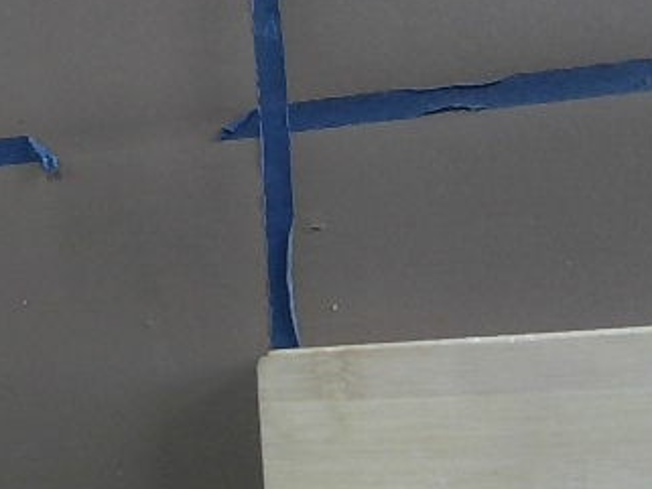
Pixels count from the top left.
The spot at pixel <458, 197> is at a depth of 29.9 cm.
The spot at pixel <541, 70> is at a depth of 29.8 cm.
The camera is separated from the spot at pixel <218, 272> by 31.0 cm.
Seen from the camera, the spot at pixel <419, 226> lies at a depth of 30.0 cm.
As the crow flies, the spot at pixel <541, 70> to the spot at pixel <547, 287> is 6.7 cm.
